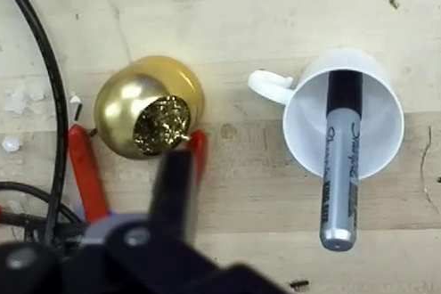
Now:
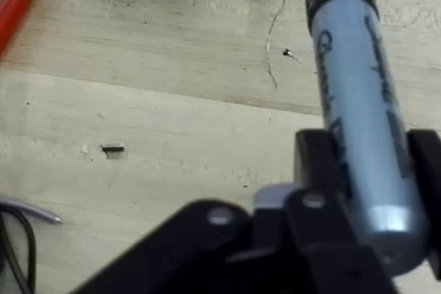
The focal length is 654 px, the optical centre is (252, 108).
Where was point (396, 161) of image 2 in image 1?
moved
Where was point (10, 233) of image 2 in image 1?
out of view
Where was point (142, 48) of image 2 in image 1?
[306, 198]
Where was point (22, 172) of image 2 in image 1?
out of view
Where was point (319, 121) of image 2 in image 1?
out of view
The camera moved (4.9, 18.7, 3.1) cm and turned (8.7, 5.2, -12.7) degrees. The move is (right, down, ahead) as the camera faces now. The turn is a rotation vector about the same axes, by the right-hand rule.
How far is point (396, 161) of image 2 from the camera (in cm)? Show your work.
Match in image 1: it moved, so can't triangulate
Estimated depth ≈ 15.5 cm
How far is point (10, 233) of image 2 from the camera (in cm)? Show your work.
Match in image 1: out of view, so can't triangulate
Estimated depth ≈ 47.6 cm
